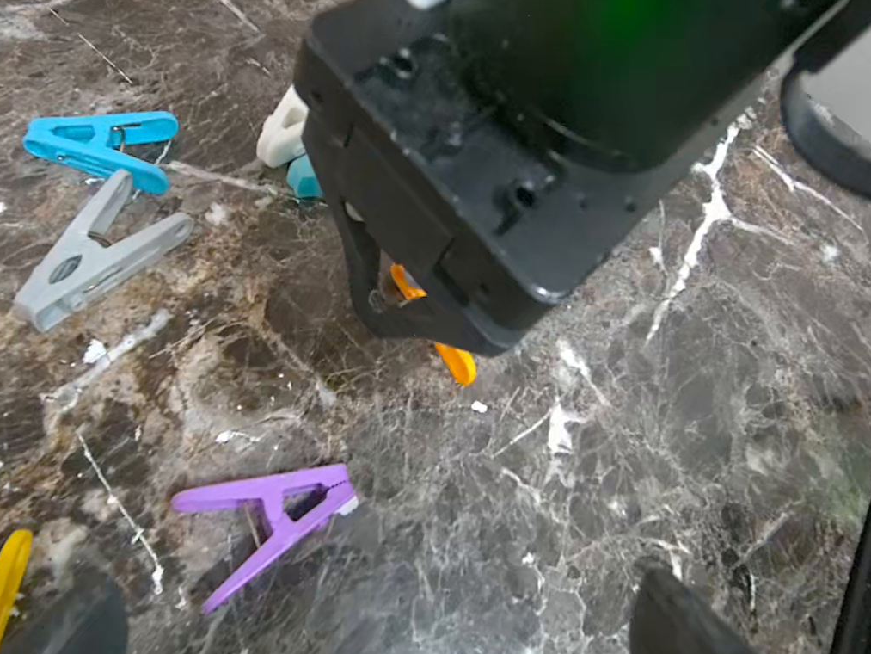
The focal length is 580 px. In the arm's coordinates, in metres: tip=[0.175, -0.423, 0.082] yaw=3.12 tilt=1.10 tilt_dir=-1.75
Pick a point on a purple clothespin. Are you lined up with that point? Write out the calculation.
Purple clothespin: at (270, 523)
Where the gripper would land if lowered vertically: (294, 643)
Error right in the picture ≈ -0.011 m
Error up in the picture ≈ 0.026 m
Picture right, in the arm's axes = (cos(yaw), sin(yaw)) = (cos(3.12), sin(3.12)) = (-1.000, 0.022)
Picture up, in the arm's axes = (-sin(yaw), cos(yaw)) = (-0.022, -1.000)
Move = error right × picture right + error up × picture up = -0.011 × (-1.000, 0.022) + 0.026 × (-0.022, -1.000) = (0.010, -0.026) m
New position = tip + move = (0.175, -0.423) + (0.010, -0.026) = (0.185, -0.449) m
Length of the move = √(0.010² + (-0.026)²) = 0.028 m
Lined up (within 0.02 m)? 0.028 ≥ 0.02, so no
